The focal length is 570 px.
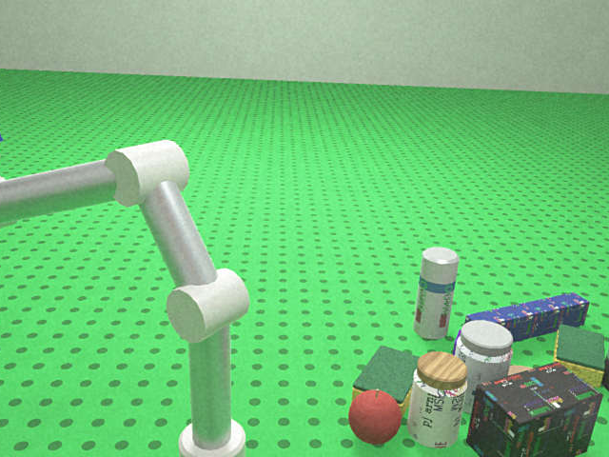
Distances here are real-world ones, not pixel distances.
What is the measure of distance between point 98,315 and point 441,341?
1.720 feet

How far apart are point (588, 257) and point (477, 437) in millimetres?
671

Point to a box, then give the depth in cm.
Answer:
(537, 315), 85.4 cm

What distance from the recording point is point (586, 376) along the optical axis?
761mm

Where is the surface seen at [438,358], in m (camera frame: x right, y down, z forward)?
(0.152, 0.148, 0.646)

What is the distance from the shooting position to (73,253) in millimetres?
1083

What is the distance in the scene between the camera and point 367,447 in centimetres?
64.9

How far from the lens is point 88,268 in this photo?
1028 mm

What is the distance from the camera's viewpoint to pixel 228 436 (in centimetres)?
60.0

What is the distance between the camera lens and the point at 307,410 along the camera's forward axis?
702 mm

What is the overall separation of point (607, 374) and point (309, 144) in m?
1.323

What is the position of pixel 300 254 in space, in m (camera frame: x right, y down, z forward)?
(-0.008, 0.051, 1.117)

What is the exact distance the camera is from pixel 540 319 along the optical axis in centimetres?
86.0

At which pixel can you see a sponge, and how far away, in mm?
[388,375], 717 mm

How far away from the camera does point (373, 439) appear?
63.0cm
